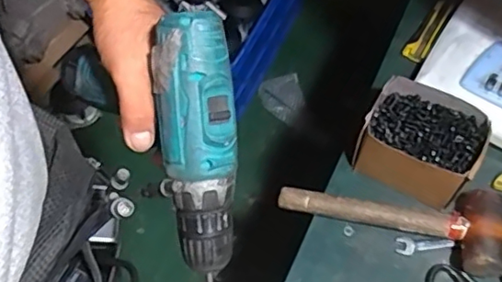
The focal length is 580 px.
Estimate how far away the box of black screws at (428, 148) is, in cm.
72.5
